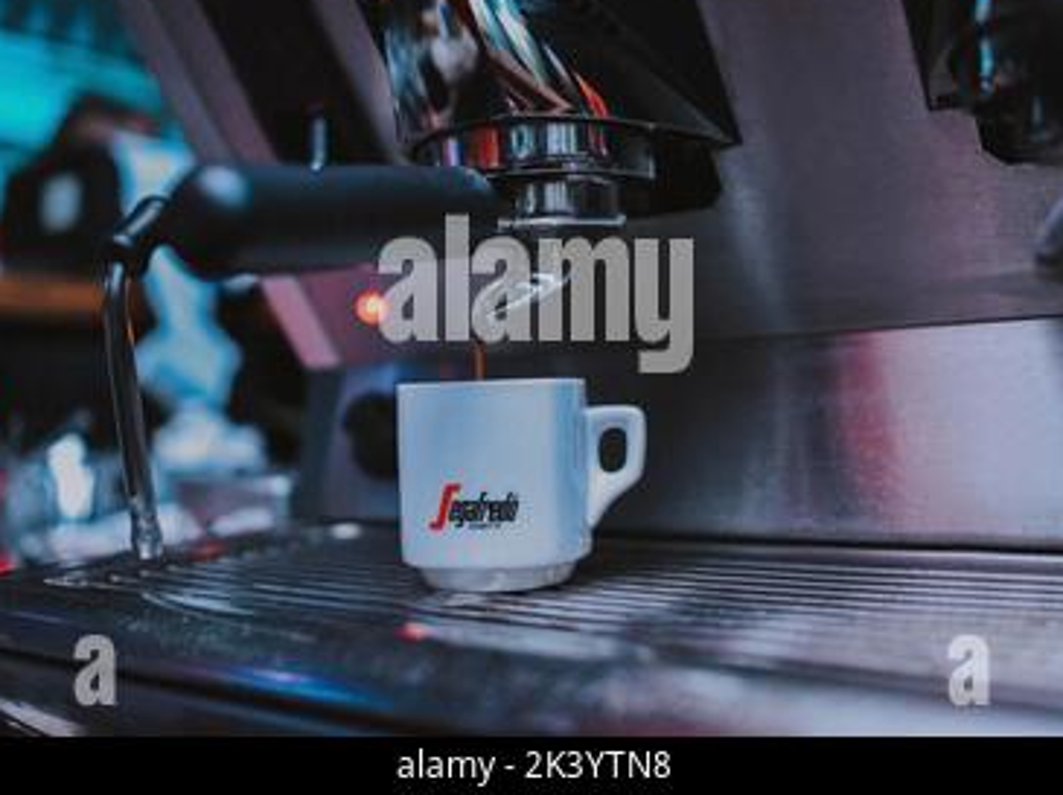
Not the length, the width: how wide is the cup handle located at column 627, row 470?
1.8 cm
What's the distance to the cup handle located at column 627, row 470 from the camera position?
63.4 cm
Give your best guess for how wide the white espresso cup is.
6.7 cm
